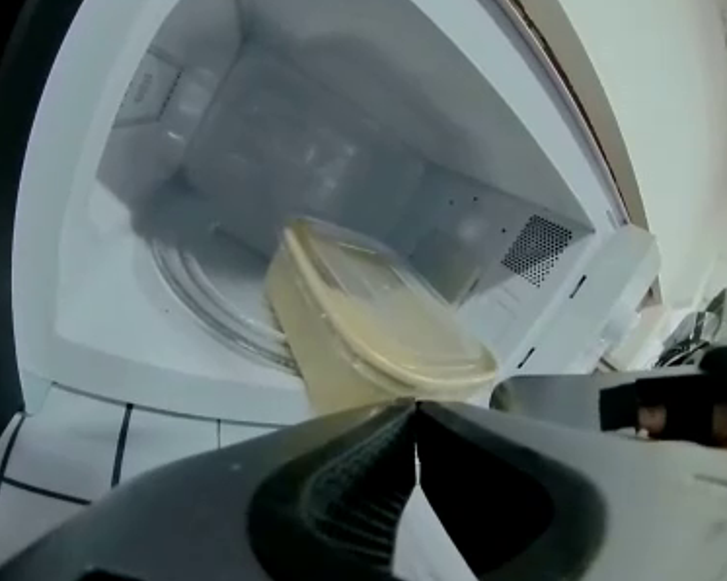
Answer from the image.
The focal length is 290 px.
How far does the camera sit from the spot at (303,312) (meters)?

Maybe 0.158 metres.

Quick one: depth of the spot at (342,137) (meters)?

It's roughly 0.326 metres from the lens.

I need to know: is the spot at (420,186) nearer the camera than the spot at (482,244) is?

no

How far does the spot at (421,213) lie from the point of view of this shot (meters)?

The camera is 0.364 metres from the spot at (421,213).

